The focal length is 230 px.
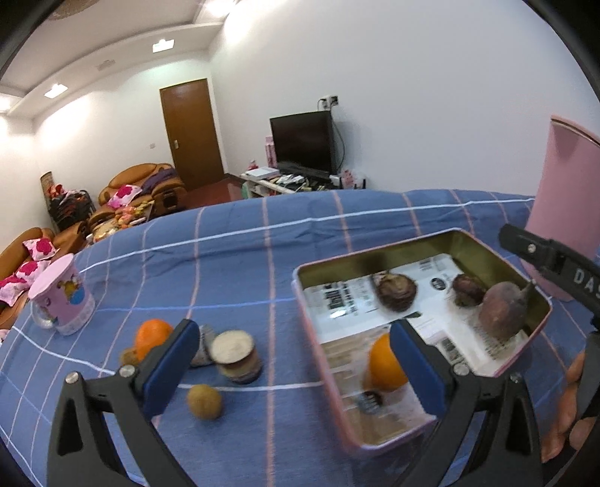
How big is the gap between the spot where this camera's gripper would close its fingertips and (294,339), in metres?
0.064

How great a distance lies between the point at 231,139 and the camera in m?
3.304

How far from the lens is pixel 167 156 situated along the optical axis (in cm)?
337.2

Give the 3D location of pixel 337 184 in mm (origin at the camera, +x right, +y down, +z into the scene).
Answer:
(272, -447, 1356)

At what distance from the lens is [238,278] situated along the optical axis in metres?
0.248

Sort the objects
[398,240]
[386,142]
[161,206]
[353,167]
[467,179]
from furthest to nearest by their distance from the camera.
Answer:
1. [161,206]
2. [353,167]
3. [386,142]
4. [467,179]
5. [398,240]

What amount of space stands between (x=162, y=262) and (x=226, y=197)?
3.180 metres

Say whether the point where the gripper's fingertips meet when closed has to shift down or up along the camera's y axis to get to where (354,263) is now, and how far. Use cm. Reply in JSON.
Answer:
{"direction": "up", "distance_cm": 2.8}

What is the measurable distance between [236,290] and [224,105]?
12.916ft

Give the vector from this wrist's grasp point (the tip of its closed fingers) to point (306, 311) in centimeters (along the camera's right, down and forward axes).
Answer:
(0.9, 0.2, 1.8)

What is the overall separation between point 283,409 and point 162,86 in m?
4.646

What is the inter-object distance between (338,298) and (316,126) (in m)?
1.491

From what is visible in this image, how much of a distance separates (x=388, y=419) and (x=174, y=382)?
0.129 m

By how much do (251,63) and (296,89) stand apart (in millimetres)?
1021

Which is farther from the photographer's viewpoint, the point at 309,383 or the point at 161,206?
the point at 161,206

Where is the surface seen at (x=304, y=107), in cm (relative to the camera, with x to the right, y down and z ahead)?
(9.3, -122.0, 159.4)

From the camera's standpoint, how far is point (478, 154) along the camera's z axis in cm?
69.9

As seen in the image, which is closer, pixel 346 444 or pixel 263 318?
pixel 346 444

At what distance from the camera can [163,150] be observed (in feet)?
10.793

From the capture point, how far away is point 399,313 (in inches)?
7.36

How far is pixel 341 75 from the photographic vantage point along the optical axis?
3.750 feet

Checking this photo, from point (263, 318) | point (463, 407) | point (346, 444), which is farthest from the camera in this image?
point (263, 318)

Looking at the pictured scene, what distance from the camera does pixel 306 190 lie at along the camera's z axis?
1.463 metres

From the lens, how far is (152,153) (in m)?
3.179

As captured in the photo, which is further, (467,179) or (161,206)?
(161,206)

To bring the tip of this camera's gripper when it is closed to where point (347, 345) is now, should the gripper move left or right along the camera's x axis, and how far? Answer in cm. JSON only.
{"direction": "right", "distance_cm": 4.4}

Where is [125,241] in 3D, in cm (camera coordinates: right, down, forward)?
(-26.0, -2.3, 28.5)
